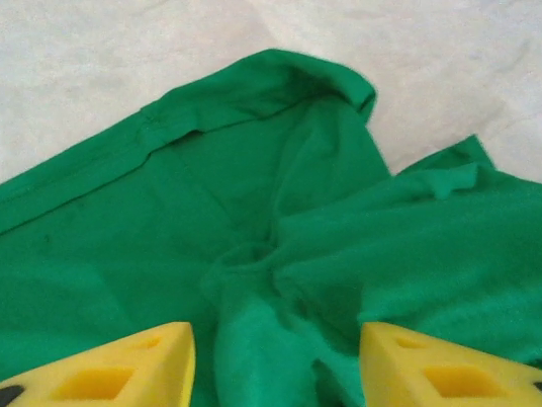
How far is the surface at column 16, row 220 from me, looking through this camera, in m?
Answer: 0.255 metres.
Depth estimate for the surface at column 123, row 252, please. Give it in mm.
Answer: 249 millimetres.
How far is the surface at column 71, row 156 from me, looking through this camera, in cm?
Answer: 27.5 centimetres.
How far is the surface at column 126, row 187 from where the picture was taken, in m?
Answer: 0.273 metres.
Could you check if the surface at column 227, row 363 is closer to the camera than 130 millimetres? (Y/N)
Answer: N.
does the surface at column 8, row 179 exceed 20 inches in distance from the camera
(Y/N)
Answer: N.
